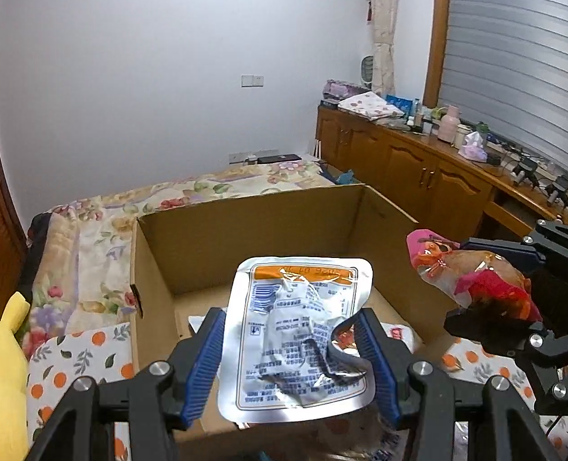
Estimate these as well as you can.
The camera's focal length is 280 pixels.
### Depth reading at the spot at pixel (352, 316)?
11.1cm

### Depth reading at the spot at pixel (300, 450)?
19.3cm

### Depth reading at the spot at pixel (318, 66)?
193.5cm

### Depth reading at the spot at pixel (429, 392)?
6.2cm

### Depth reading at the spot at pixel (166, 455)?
4.3cm

